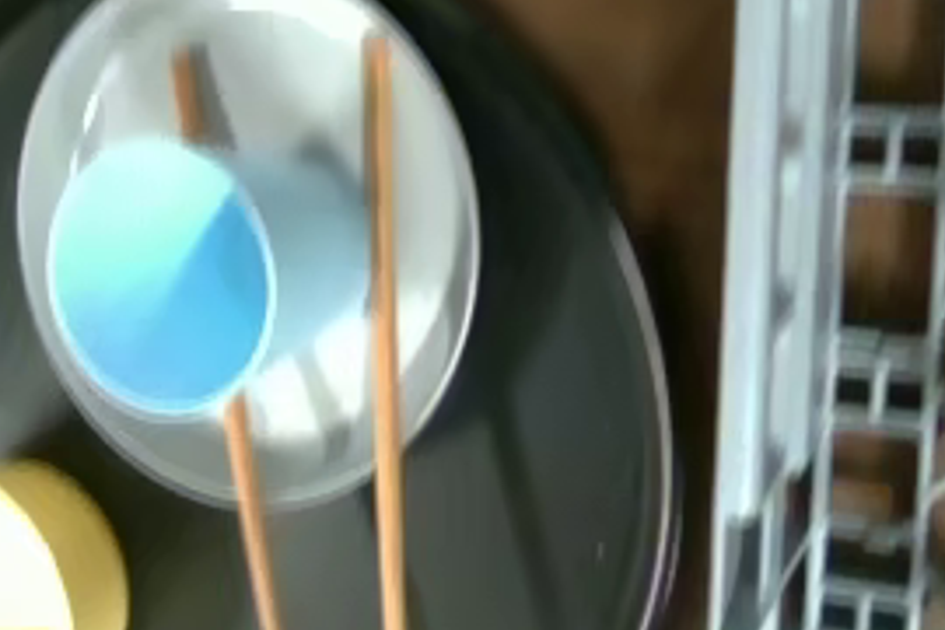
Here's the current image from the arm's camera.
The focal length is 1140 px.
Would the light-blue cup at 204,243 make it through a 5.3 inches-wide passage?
yes
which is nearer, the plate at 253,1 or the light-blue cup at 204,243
light-blue cup
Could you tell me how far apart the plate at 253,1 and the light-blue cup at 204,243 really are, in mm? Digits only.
105
